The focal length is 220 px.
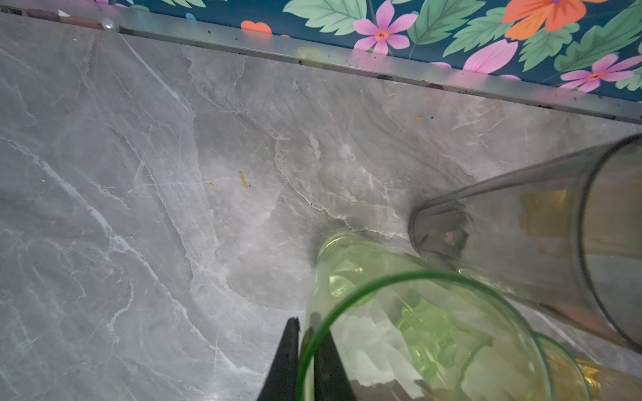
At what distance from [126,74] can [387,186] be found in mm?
272

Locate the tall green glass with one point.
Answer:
(400, 329)

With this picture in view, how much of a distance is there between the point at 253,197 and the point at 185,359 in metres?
0.146

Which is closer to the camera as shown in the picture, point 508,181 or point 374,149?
point 508,181

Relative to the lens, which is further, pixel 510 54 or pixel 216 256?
pixel 510 54

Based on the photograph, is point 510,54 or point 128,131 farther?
point 510,54

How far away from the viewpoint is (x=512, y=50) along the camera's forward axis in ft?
0.761

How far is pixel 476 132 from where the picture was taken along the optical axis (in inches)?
9.36

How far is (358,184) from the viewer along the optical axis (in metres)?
0.223

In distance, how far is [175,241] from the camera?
205mm

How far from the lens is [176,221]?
8.14 inches

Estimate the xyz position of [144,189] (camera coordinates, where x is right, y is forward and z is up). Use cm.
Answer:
(-15.0, 20.7, 1.1)

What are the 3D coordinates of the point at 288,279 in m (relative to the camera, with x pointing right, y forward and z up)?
(-0.019, 0.211, -0.068)

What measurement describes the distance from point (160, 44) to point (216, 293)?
0.229m

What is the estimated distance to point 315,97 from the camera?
0.743 ft

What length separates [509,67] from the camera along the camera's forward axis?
0.251 m

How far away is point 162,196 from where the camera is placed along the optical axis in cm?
20.7

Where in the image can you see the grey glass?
(521, 242)

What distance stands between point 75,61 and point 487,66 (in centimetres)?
42.4
